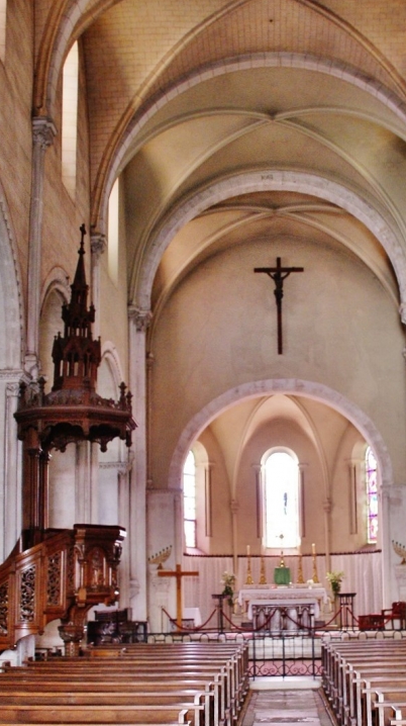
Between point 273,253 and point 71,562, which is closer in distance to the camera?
point 71,562

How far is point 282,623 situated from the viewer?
23.0 meters

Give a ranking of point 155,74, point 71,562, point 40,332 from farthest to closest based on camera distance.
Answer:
point 155,74 → point 40,332 → point 71,562

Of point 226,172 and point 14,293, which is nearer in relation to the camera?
point 14,293

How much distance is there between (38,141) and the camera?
14.1 meters

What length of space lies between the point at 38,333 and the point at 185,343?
1300 centimetres

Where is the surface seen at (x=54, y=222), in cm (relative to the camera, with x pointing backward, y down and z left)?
(-1515, -209, 223)

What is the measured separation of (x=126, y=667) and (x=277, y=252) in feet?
64.9

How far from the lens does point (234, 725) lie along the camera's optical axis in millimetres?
10454

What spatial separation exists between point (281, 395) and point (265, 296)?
246 inches

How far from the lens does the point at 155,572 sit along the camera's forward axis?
24.1 metres

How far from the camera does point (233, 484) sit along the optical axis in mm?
32412

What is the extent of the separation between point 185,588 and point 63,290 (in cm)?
1487

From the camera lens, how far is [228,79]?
2110cm

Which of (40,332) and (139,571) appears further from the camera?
(139,571)

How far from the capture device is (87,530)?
11746 mm

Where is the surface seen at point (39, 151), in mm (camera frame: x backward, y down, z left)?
(-14082, -2917, 2254)

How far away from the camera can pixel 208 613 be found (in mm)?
29458

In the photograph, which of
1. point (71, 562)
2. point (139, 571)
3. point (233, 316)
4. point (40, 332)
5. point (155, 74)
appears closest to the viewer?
point (71, 562)

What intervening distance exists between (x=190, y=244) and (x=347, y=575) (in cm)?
1141

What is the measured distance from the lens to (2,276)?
12951mm

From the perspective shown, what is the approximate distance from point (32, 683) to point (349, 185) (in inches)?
721

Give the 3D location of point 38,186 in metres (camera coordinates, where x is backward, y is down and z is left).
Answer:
(-13.94, -2.41, 2.25)
